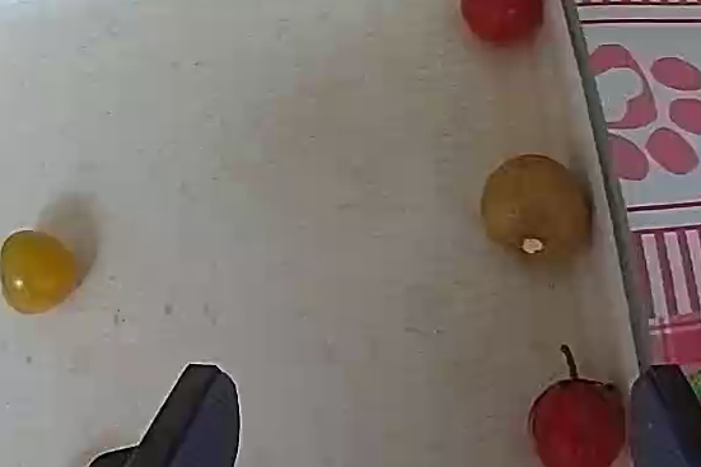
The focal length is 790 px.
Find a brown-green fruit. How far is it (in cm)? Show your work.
Location: (534, 208)
Edge pixels: (526, 258), (550, 157)
Span in the image = √((550 - 526)² + (258 - 157)²) = 104 px
Actual span ≈ 2.5 cm
Depth = focal length × actual span / span in the image = 790 × 2.5 / 104 = 19.0 cm
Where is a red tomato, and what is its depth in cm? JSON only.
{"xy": [499, 4], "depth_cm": 21.9}
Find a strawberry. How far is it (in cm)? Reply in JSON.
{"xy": [575, 428], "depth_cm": 16.9}
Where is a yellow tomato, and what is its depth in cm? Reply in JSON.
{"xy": [34, 271], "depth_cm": 18.1}
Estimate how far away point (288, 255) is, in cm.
20.1
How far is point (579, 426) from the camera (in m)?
0.17
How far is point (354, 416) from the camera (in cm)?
18.5
